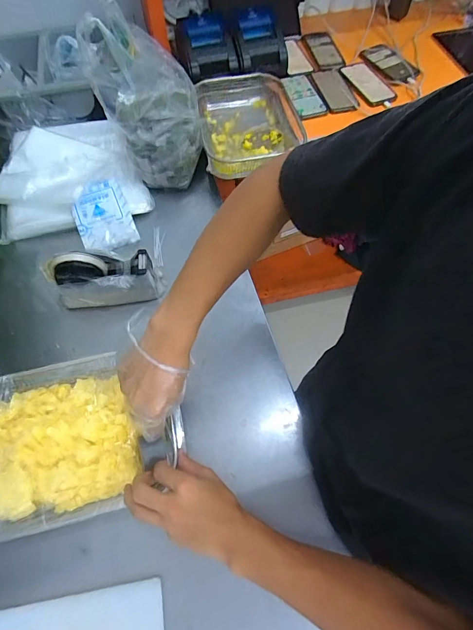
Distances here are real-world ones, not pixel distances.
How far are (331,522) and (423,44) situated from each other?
118.8cm

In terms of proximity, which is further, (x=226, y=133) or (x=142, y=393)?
(x=226, y=133)

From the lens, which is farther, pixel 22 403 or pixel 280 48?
pixel 280 48

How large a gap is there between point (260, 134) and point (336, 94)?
0.252 metres

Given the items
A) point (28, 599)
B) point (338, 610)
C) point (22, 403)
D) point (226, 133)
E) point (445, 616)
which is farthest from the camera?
point (226, 133)

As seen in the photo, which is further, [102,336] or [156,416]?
[102,336]

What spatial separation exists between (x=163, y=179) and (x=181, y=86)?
0.197 m

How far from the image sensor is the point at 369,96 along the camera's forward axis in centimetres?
84.6

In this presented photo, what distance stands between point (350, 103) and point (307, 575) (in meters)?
0.947

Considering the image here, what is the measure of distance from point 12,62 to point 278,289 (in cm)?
107.1

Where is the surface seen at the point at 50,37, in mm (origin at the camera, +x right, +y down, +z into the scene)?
(-479, -715, 879)

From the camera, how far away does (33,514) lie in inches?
17.15

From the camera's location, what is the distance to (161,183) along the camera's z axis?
0.729 metres

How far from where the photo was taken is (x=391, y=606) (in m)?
0.291

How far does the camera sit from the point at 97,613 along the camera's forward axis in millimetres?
417

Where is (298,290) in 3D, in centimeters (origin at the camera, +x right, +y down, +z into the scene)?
(25.8, -10.1, 143.2)

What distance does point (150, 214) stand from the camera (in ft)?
2.352

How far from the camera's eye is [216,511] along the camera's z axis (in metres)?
0.372

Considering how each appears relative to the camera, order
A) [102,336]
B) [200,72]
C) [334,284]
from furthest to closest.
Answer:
[334,284], [200,72], [102,336]

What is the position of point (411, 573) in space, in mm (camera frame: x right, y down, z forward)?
(157, 232, 306)

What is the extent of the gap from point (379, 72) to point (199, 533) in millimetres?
1085

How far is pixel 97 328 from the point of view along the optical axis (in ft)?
2.027

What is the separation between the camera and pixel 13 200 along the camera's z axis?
699mm
